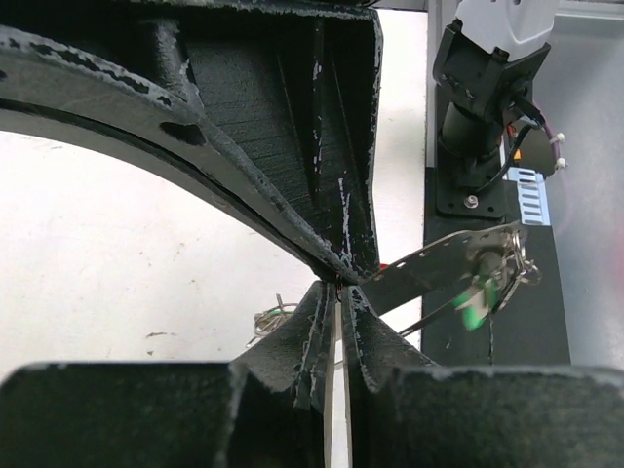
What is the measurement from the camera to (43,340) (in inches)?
15.15

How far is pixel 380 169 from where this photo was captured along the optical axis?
0.45m

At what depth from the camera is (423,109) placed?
1.600 ft

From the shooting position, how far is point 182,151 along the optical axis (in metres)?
0.09

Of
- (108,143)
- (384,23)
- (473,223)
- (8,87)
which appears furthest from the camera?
(384,23)

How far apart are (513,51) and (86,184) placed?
1.403ft

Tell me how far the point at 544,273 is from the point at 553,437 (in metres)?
0.41

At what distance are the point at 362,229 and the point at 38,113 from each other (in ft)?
0.28

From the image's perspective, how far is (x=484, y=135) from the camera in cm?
40.2

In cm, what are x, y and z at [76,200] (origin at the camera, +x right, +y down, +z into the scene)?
(-24.2, -3.5, 45.3)

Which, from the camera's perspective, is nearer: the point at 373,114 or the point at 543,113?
the point at 373,114

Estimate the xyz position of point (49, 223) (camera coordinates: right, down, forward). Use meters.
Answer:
(-0.263, -0.010, 0.442)

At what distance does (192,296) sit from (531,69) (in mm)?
355

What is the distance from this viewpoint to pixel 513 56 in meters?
0.32

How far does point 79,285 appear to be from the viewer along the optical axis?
16.05 inches

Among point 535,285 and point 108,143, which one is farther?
point 535,285

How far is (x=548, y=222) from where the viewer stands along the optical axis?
409 millimetres
